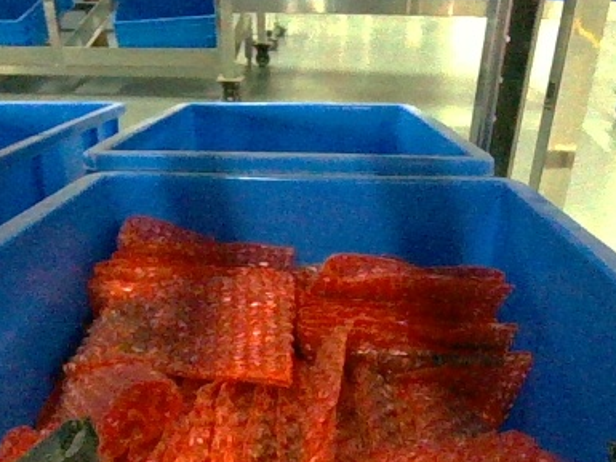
point (128, 342) depth from viewpoint: 0.392 meters
point (184, 218) z distance from camera: 0.525 meters
point (32, 400) depth: 0.361 meters
farther from lens, point (431, 240) or point (58, 349): point (431, 240)
point (528, 368) z distance from camera: 0.402 meters
lens-to-point (80, 269) distance: 0.449 meters
